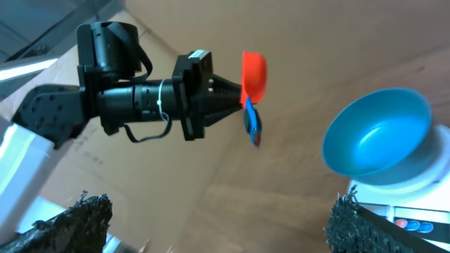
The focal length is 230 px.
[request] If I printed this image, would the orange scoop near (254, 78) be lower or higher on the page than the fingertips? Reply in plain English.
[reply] The orange scoop near (254, 78) is higher in the image.
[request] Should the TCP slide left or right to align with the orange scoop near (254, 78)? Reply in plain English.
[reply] Horizontally, the orange scoop near (254, 78) is offset from the gripper to the right.
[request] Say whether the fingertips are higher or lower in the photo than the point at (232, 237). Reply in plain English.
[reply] The fingertips are higher in the photo.
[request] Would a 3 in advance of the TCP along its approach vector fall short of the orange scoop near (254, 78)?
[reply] yes
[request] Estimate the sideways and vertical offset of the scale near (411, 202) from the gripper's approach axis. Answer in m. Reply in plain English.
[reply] To center the scale near (411, 202) on the tool axis, the gripper moves 0.264 m right and 0.160 m down.
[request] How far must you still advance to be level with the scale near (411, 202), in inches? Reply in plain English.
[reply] The along-axis distance from the fingertips to the scale near (411, 202) works out to 6.9 in.
